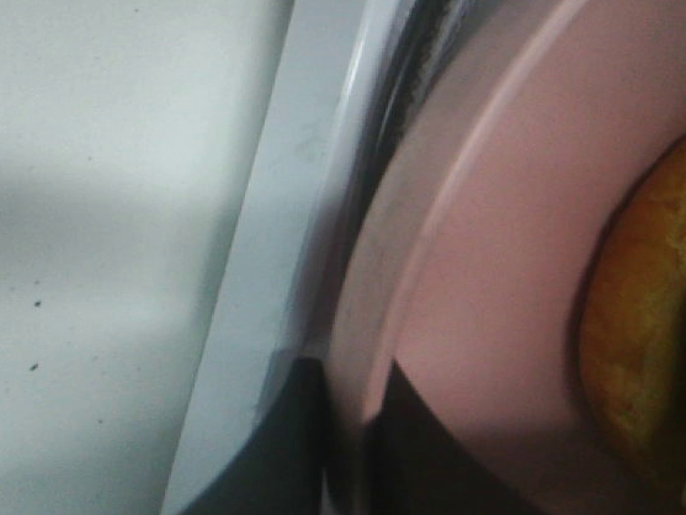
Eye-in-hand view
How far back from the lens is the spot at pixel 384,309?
Approx. 9 cm
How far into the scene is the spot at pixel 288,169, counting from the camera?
Approx. 13 cm
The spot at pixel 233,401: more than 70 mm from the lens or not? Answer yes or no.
Yes
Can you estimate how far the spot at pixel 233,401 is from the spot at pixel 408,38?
Approx. 9 cm
